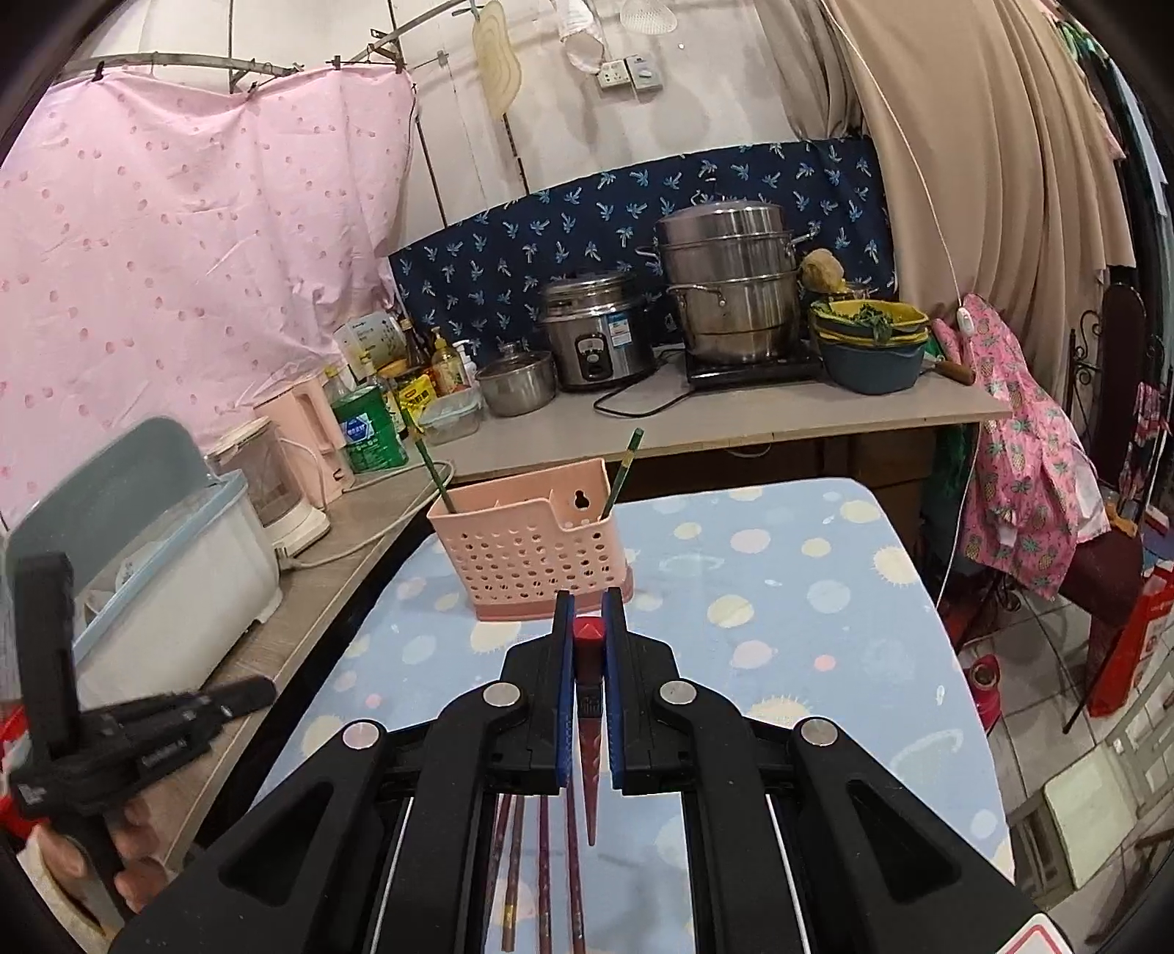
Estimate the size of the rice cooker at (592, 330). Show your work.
Actual size ≈ 22.7 cm
Edges: (548, 337), (645, 322)
Size in pixels = √((645 − 548)² + (337 − 322)²) = 98 px
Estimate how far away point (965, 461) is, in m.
0.711
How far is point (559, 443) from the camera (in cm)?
83.4
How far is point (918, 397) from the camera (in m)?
0.676
